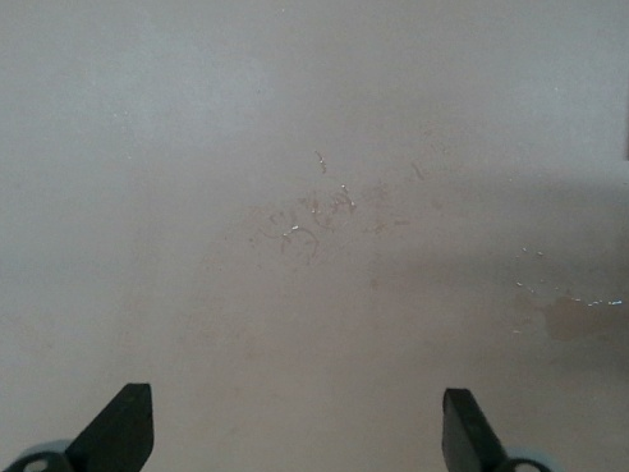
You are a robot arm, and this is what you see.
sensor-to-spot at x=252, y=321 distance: 61 cm
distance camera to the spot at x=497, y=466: 11 cm
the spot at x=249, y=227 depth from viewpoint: 59 cm
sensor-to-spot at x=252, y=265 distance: 60 cm
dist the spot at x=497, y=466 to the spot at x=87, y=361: 63 cm
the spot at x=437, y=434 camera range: 62 cm
